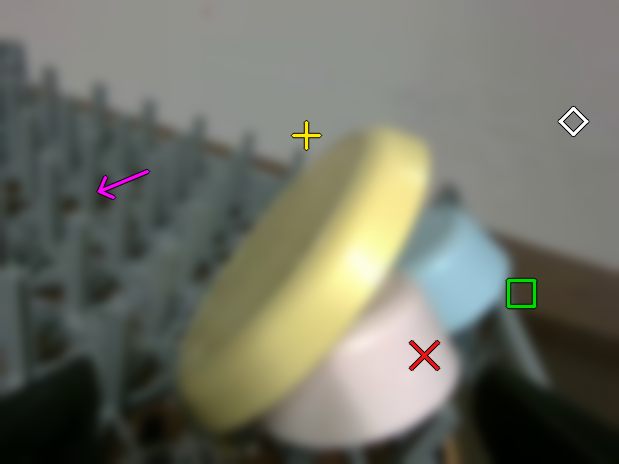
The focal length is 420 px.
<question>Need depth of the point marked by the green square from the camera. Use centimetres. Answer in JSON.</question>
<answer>{"answer_cm": 50.8}</answer>
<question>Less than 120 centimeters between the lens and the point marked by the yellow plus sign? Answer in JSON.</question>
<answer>{"answer": true}</answer>
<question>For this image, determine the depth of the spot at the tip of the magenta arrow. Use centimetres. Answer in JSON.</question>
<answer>{"answer_cm": 38.8}</answer>
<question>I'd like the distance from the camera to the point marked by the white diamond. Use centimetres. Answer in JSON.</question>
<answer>{"answer_cm": 55.5}</answer>
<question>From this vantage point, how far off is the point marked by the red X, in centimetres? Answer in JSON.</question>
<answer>{"answer_cm": 20.1}</answer>
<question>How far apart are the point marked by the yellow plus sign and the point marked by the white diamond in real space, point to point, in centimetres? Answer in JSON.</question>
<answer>{"answer_cm": 34.7}</answer>
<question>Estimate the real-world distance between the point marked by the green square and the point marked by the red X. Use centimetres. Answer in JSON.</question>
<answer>{"answer_cm": 36.5}</answer>
